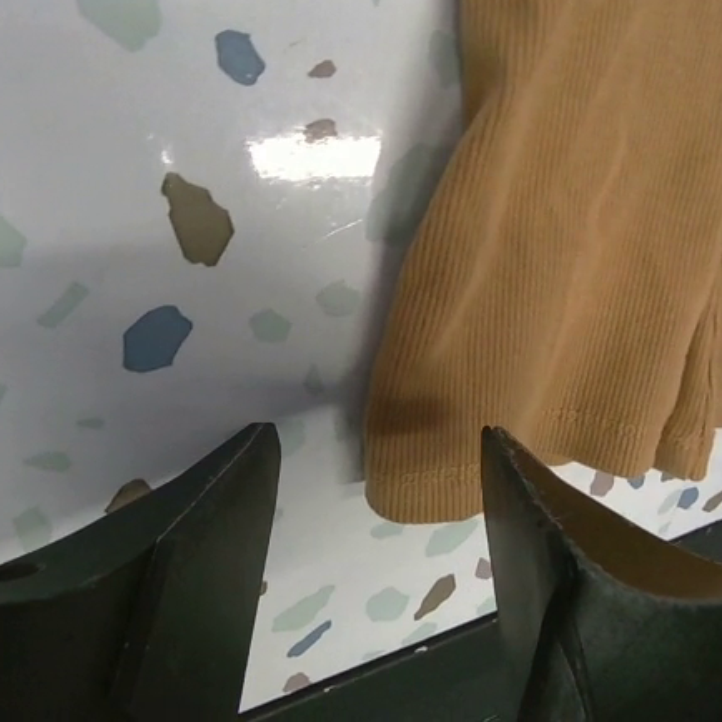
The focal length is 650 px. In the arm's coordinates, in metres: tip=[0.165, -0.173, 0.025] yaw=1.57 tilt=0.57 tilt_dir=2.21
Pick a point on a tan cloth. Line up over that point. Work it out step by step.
Tan cloth: at (692, 90)
Spot straight below the gripper: (364, 417)
Offset right in the picture ≈ 0.088 m
Offset up in the picture ≈ 0.069 m
Picture right, in the arm's axes = (cos(yaw), sin(yaw)) = (cos(1.57), sin(1.57)) = (0.001, 1.000)
Picture up, in the arm's axes = (-sin(yaw), cos(yaw)) = (-1.000, 0.001)
Move = offset right × picture right + offset up × picture up = 0.088 × (0.001, 1.000) + 0.069 × (-1.000, 0.001) = (-0.069, 0.088) m
Goal = tip + move = (0.165, -0.173) + (-0.069, 0.088) = (0.096, -0.085) m
Length of the move = √((-0.069)² + 0.088²) = 0.112 m
Lined up before the move (within 0.02 m)? 0.112 ≥ 0.02, so no
